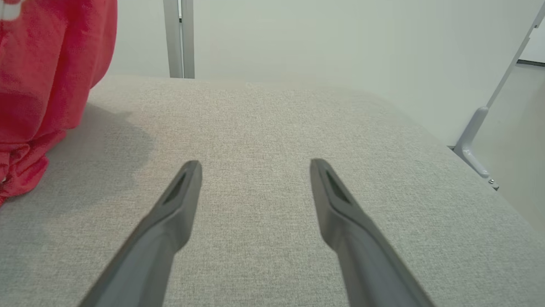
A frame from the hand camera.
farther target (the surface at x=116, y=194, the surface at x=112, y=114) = surface at x=112, y=114
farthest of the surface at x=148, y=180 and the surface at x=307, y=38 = surface at x=307, y=38
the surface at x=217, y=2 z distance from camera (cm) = 60.4
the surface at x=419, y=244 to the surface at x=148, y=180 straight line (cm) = 25.4
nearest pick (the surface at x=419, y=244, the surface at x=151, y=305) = surface at x=151, y=305
